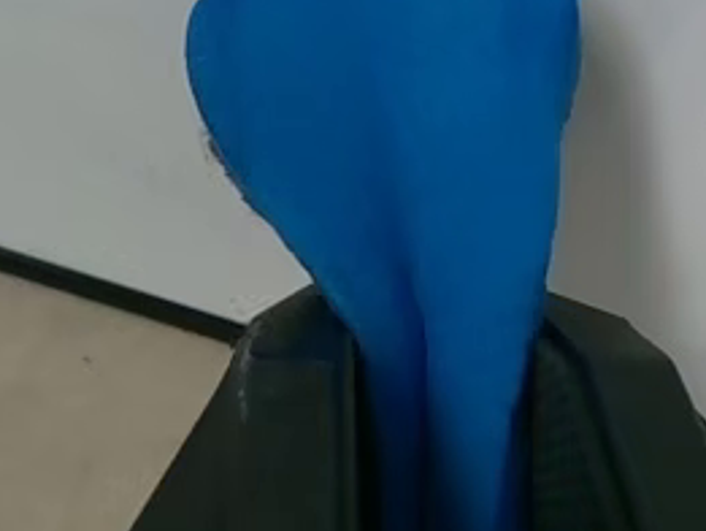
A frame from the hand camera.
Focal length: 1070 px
Input: How far off is the surface at (626, 529) from whoever took this picture? (in inches) Answer in JSON.
Output: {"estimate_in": 2.7}
Input: How much further from the lens than the surface at (585, 516) is the surface at (28, 489)? (in inches) Answer in JSON.
Output: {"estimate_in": 2.6}
Input: what's the real distance the surface at (131, 367) to the surface at (626, 529)
(in inches) Answer in JSON.
Output: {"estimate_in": 3.5}
Input: Not the pixel distance, the real one: how far is the surface at (680, 475) from the surface at (28, 489)? (in inches) Answer in JSON.
Output: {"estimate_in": 3.7}
Input: i need the depth for the surface at (288, 17)
(in inches) Answer in JSON.
Output: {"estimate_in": 3.6}
